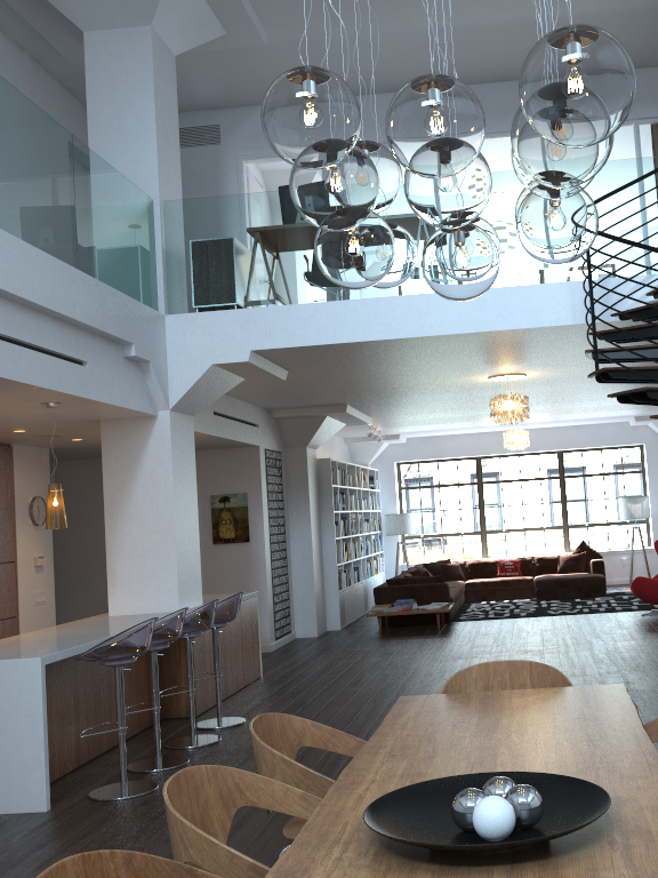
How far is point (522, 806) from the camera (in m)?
2.358
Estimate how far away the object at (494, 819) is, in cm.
233.7
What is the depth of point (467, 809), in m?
2.376
